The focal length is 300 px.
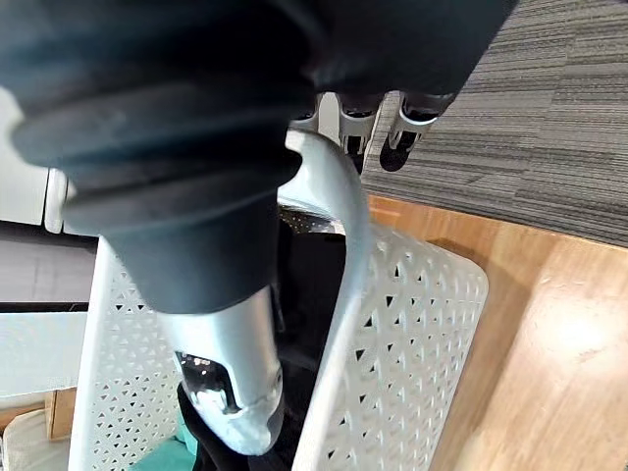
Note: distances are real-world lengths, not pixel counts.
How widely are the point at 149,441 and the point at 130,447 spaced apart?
0.014 m

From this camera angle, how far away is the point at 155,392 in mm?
240

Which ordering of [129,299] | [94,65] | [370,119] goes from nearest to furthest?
[94,65] → [370,119] → [129,299]

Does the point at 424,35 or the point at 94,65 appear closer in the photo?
the point at 94,65

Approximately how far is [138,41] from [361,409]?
119mm

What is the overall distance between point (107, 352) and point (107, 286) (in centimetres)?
5.0

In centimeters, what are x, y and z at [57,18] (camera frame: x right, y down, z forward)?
(-3.2, -2.9, 3.7)

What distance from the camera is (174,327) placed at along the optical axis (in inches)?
2.40

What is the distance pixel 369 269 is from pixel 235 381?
0.051 m

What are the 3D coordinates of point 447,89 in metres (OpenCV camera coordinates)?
(0.040, -0.044, 0.084)

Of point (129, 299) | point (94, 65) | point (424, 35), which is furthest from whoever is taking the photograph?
point (129, 299)

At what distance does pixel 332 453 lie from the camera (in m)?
0.100

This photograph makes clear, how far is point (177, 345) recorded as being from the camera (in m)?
0.064

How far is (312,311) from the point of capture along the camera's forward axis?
0.496 feet

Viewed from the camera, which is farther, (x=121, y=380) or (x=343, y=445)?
(x=121, y=380)

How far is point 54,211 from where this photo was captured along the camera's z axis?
0.373m

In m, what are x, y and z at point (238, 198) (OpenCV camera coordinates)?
(-0.012, -0.008, 0.051)

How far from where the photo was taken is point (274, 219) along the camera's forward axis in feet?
0.206

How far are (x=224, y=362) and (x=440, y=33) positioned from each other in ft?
0.269

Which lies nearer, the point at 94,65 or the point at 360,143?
the point at 94,65

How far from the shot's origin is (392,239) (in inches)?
4.19

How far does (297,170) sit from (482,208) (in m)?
0.632

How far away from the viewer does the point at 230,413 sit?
0.231 ft
